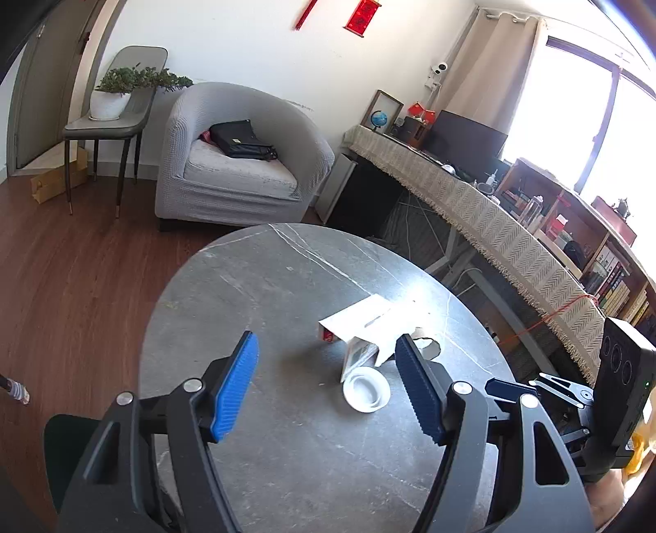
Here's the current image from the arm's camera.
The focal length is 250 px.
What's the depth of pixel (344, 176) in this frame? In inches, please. 59.1 in.
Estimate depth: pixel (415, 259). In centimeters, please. 160.4 cm.
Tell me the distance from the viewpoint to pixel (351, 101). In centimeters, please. 137.3 cm.
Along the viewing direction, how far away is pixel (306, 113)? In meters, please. 1.348 m.
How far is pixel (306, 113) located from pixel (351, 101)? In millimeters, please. 316 mm.
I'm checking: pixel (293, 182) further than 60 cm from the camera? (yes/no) Yes.
